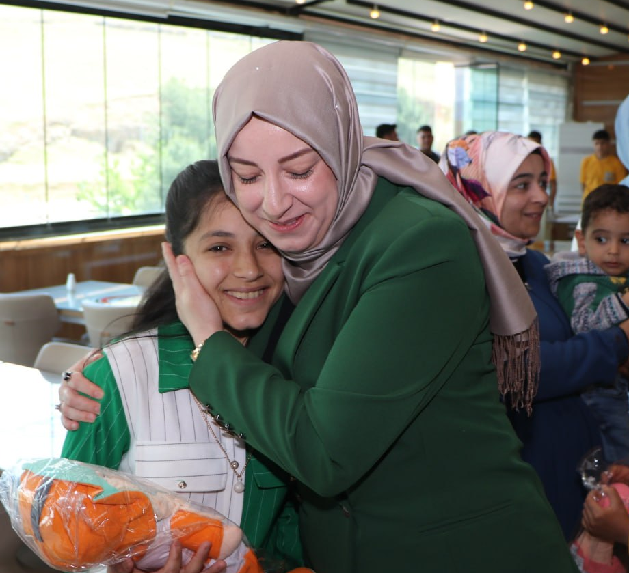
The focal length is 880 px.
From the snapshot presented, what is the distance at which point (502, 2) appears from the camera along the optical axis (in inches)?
474

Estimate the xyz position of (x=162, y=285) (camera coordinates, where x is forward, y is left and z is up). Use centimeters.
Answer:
(172, 30, 0)

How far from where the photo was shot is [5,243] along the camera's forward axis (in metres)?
7.80

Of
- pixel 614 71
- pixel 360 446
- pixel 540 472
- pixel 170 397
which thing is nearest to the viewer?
pixel 360 446

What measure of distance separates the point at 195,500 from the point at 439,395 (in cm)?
50

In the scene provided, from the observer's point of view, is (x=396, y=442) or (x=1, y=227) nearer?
(x=396, y=442)

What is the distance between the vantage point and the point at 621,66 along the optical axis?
18711 millimetres

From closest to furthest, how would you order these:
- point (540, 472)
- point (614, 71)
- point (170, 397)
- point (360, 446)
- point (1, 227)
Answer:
point (360, 446), point (170, 397), point (540, 472), point (1, 227), point (614, 71)

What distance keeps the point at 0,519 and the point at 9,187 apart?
20.3 ft

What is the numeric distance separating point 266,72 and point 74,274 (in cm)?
751

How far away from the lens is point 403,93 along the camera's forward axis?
14305 mm

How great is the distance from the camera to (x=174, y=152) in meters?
10.3

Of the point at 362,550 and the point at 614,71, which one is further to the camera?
the point at 614,71

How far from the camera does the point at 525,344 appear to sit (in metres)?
1.50

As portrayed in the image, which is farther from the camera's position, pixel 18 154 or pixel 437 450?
pixel 18 154

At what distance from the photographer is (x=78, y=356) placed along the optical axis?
13.5 ft

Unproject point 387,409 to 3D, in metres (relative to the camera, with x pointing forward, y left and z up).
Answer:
(1.20, -0.10, -0.17)

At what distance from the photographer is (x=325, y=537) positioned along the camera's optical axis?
141cm

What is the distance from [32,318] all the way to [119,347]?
173 inches

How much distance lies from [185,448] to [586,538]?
1.17 meters

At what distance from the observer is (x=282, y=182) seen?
1.32 metres

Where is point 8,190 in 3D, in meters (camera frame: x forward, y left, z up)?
(8.15, 2.85, 0.90)

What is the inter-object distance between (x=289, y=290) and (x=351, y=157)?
0.28m
